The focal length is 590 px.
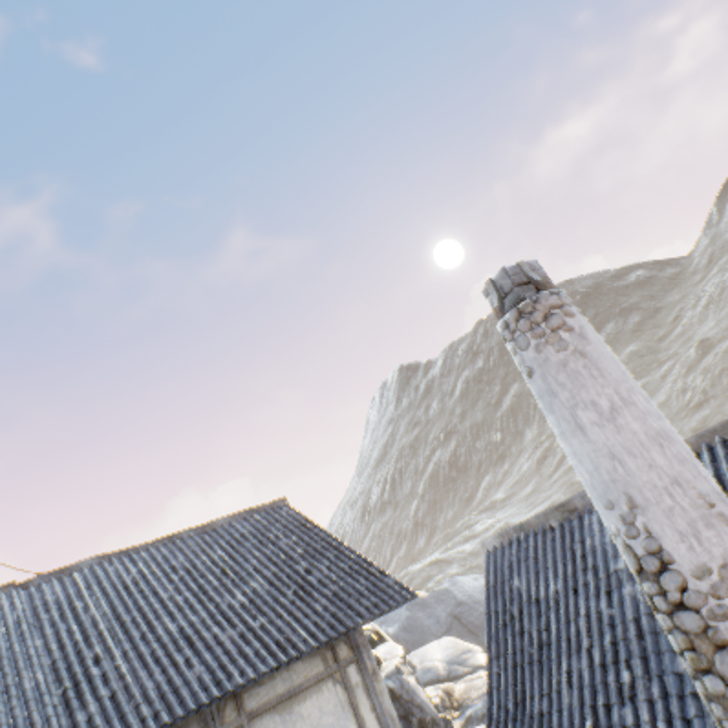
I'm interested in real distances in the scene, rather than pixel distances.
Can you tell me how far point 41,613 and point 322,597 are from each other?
490 cm

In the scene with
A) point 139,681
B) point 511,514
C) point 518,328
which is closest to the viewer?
point 518,328

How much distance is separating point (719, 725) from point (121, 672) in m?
7.96

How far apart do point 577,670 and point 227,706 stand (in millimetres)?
5145

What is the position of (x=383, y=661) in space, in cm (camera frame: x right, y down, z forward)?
(40, 736, 1630)

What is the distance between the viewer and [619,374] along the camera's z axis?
5.26 metres

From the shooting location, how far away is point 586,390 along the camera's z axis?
519cm

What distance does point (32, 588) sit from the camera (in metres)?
11.3

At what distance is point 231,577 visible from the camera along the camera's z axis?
38.7ft

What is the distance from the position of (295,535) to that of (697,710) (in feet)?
27.5

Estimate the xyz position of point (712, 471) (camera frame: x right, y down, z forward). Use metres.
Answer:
(3.99, 1.15, 7.30)

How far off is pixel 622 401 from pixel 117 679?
8384 millimetres

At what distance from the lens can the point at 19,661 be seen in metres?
9.46

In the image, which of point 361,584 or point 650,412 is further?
point 361,584

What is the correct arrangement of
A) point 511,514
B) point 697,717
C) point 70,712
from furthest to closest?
1. point 511,514
2. point 70,712
3. point 697,717

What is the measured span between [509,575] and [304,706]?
387 cm

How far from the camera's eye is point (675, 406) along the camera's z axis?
6245 centimetres

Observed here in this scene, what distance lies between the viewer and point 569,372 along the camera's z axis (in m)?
5.28

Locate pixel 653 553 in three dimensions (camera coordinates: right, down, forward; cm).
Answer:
(217, 138, 486)

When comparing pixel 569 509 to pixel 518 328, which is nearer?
pixel 518 328

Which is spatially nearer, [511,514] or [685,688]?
[685,688]

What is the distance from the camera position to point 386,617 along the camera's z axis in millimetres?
36062

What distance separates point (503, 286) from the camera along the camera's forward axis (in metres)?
5.79
